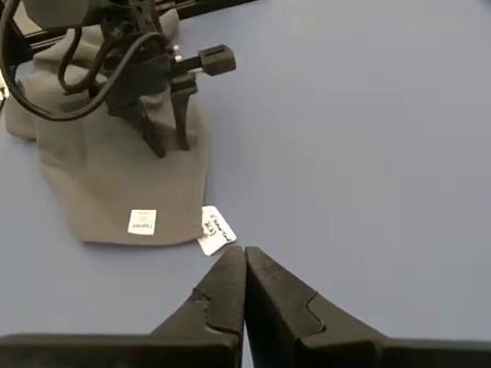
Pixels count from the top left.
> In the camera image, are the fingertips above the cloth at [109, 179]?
No.
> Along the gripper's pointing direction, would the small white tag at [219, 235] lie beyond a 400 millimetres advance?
No
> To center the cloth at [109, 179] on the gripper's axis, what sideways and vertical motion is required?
To line the gripper up with the cloth at [109, 179] in its own frame, it should move 12.3 centimetres left and 6.1 centimetres down.
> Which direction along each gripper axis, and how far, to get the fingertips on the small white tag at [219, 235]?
You'd move 0.5 centimetres left, 9.1 centimetres down and 19.7 centimetres forward.
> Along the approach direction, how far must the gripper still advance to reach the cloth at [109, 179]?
About 27.2 centimetres along the axis.
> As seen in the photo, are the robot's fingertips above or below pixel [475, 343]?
In the photo, the robot's fingertips are above pixel [475, 343].
